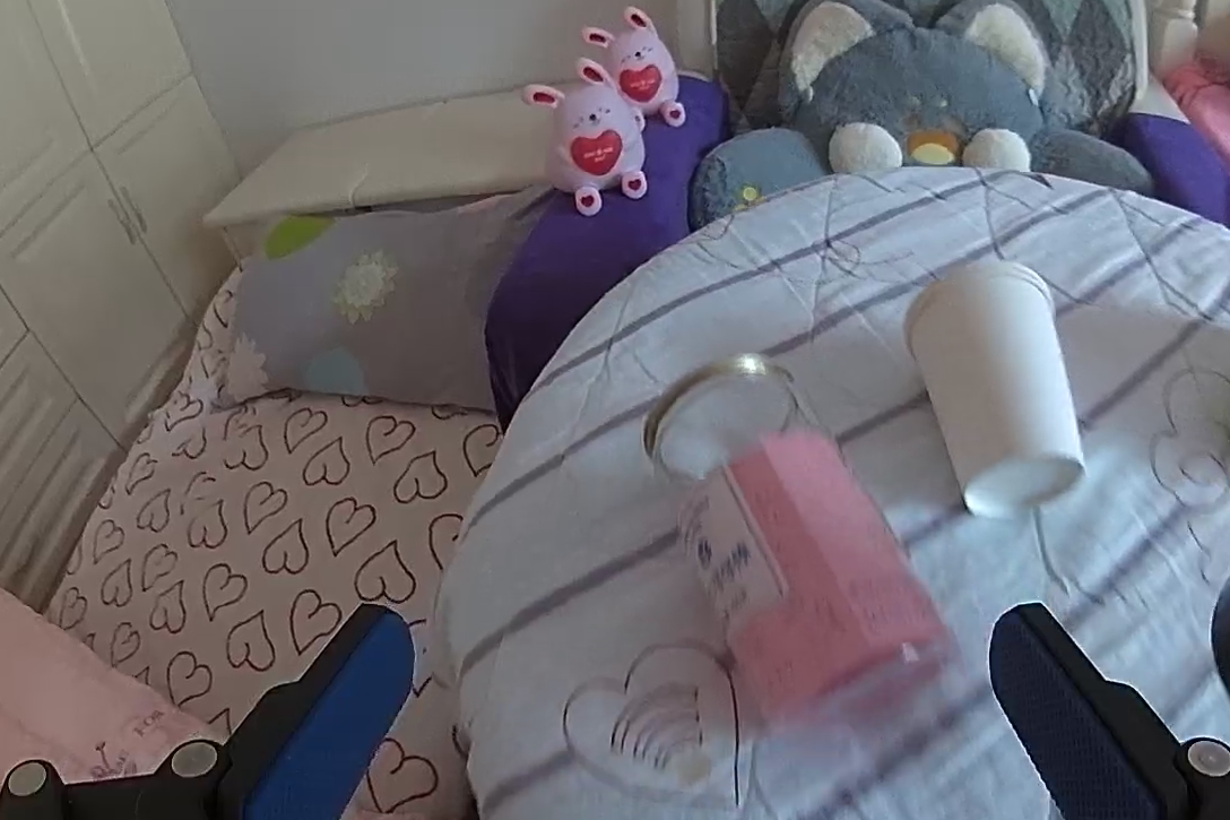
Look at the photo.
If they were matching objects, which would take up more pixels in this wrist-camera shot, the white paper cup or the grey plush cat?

the white paper cup

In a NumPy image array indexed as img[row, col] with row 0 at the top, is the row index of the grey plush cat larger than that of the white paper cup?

no

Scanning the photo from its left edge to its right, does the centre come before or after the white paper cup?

before

